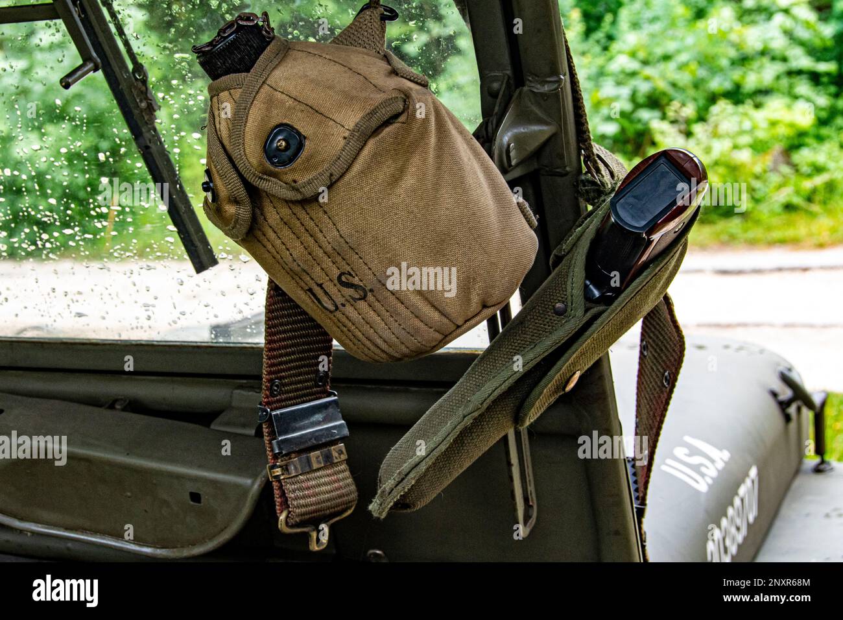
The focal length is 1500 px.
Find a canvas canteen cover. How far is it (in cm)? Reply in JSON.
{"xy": [362, 195], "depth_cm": 93.5}
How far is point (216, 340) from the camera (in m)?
1.18
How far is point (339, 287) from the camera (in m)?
0.96
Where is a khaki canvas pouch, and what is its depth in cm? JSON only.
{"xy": [523, 367], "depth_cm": 100.0}
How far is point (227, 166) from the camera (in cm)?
95.2
